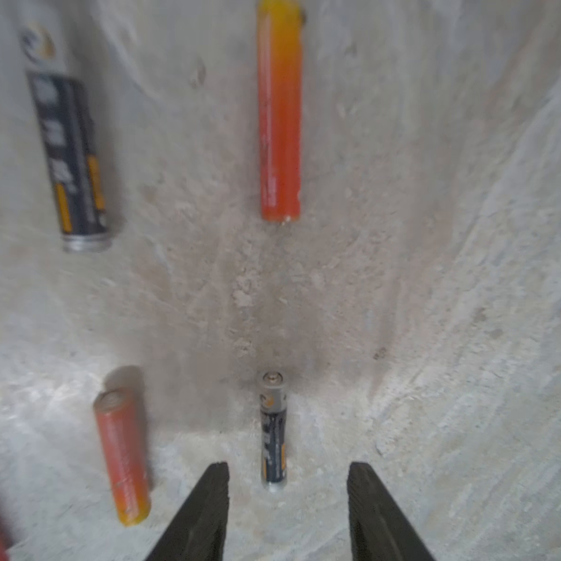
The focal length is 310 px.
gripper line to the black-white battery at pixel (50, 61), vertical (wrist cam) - up: 9.8 centimeters
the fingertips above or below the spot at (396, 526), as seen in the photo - above
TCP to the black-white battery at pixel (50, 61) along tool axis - 0.9 centimeters
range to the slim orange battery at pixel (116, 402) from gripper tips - 5.5 centimeters
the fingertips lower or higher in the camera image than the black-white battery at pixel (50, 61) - lower
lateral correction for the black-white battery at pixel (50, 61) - left: 4.6 centimeters
